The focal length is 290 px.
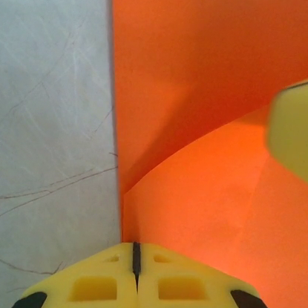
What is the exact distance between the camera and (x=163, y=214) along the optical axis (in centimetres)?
9.6

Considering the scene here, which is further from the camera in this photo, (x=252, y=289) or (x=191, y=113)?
(x=191, y=113)

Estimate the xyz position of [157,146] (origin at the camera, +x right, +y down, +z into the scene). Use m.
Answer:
(0.001, -0.002, 0.092)

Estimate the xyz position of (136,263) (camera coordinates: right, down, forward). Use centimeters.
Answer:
(-0.5, 2.8, 7.6)

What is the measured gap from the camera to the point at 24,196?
7.7 cm

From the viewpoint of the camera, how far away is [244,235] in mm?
113

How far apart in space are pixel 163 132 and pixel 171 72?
19mm

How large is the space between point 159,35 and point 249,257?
0.088 metres

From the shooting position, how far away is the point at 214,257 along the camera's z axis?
108 mm

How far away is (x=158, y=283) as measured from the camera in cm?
6.9

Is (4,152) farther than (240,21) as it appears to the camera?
No

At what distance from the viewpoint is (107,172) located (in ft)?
0.284

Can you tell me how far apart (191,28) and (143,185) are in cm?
5.2

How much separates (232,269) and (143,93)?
0.075 meters

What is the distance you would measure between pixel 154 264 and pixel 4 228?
41 mm

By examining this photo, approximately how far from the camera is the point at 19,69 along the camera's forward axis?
7.2 cm

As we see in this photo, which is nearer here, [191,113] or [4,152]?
[4,152]

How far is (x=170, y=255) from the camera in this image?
0.263ft

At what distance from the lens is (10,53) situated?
70mm

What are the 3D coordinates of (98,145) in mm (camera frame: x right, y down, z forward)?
(-16, -2, 84)

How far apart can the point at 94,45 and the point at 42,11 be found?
15 millimetres
